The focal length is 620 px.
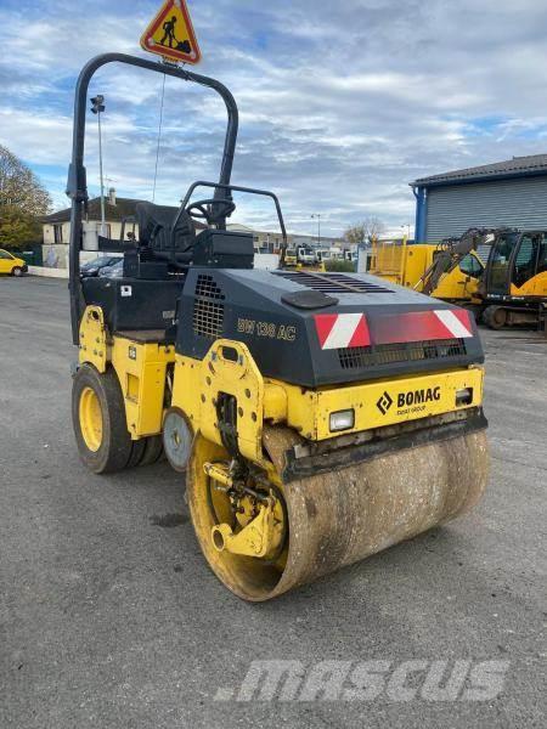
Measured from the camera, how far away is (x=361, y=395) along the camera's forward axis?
112 inches

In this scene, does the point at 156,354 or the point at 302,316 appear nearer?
the point at 302,316

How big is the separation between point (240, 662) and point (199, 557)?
3.09 ft

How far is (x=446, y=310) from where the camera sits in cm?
334

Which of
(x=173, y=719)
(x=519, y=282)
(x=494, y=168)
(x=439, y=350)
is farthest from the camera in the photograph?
(x=494, y=168)

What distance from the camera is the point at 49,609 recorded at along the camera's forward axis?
293 centimetres

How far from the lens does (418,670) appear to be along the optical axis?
254cm

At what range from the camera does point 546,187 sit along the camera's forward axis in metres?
20.1

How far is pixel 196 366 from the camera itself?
11.0 feet

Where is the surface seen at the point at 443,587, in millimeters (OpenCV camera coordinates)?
(866, 1139, 3158)

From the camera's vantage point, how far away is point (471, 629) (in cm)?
280

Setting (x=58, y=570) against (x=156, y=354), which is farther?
(x=156, y=354)

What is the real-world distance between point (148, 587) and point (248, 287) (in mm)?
1599

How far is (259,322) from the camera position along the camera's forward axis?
9.70 ft

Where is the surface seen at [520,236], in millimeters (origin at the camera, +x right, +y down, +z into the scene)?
(5852, -3034, 14633)

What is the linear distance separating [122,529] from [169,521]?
0.30 metres

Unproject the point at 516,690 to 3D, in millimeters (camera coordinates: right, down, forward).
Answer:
(950, 1278, 2422)

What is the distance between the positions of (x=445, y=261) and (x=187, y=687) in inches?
569

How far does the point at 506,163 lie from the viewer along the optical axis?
78.8ft

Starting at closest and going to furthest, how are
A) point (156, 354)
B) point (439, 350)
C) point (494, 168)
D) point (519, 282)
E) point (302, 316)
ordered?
point (302, 316), point (439, 350), point (156, 354), point (519, 282), point (494, 168)

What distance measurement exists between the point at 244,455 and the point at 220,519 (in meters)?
0.71

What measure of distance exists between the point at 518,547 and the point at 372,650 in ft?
4.55

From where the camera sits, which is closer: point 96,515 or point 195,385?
point 195,385
